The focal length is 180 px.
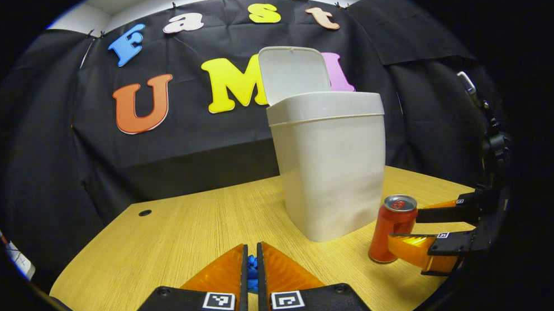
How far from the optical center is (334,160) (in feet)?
0.81

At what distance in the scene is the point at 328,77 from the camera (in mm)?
423

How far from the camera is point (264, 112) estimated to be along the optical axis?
0.72 meters

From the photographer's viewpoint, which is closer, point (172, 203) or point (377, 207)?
point (377, 207)

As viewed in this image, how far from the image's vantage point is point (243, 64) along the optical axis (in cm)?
68.4

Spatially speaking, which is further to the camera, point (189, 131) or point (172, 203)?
point (189, 131)

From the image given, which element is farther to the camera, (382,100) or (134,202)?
(382,100)

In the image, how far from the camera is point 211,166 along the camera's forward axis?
0.64 metres

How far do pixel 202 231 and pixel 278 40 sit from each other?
97.4 centimetres

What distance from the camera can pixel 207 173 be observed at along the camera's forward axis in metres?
0.64

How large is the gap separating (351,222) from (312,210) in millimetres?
85

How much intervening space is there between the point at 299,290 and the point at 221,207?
44.5 centimetres

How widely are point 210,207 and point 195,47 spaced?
771 millimetres

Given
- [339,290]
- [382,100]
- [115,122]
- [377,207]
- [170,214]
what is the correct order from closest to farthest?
[339,290] → [377,207] → [170,214] → [115,122] → [382,100]

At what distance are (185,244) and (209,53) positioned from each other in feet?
2.66

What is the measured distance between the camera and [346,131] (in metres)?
0.24

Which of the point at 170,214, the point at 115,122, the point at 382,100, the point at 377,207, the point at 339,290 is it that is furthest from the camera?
the point at 382,100

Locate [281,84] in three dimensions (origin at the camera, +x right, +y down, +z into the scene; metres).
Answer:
(0.014, -0.190, 0.391)

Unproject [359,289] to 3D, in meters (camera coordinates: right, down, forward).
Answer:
(0.112, 0.178, 0.141)

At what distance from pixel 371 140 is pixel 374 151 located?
2.2 centimetres

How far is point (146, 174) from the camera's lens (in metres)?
0.56

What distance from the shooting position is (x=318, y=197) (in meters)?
0.26

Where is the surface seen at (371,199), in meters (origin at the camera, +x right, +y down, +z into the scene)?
(0.175, 0.085, 0.286)
